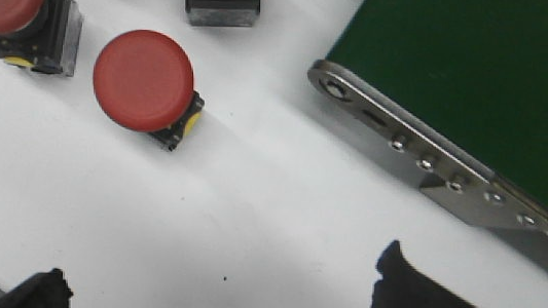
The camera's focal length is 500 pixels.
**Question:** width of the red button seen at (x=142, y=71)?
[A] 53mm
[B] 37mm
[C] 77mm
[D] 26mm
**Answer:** [B]

